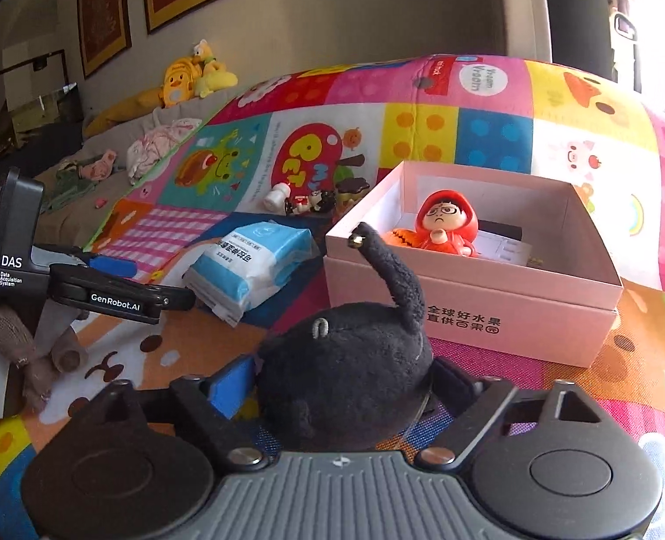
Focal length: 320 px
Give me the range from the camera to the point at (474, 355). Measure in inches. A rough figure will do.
8
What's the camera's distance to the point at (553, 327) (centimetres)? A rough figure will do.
16
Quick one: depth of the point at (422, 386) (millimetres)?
109
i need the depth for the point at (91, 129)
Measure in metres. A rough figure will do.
1.64
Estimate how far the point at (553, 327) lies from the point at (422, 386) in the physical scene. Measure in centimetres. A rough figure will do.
12
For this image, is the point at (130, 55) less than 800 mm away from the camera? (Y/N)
N
